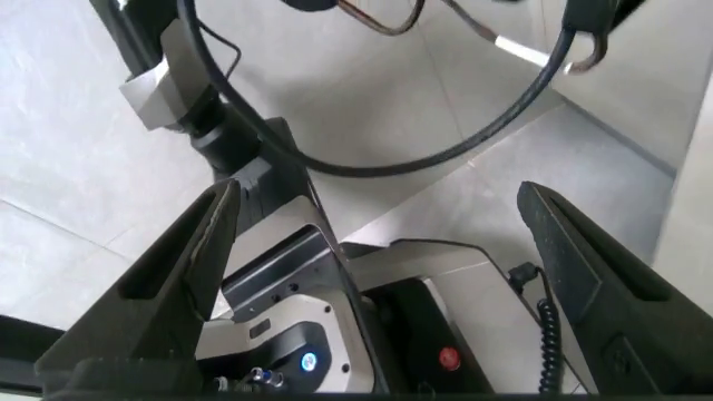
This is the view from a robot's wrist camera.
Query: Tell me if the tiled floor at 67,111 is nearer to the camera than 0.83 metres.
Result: Yes
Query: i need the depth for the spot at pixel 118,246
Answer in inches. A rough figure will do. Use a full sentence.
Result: The estimated depth of the spot at pixel 118,246 from the camera is 32 inches.
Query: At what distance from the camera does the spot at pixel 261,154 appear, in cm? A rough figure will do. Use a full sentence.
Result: The distance from the camera to the spot at pixel 261,154 is 58 centimetres.
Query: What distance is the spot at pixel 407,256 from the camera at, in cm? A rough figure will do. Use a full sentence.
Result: In this image, the depth of the spot at pixel 407,256 is roughly 67 centimetres.
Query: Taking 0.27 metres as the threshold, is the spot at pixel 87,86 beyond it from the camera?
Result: Yes
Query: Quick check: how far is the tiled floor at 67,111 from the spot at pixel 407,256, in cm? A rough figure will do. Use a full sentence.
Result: distance from the tiled floor at 67,111 to the spot at pixel 407,256 is roughly 62 centimetres
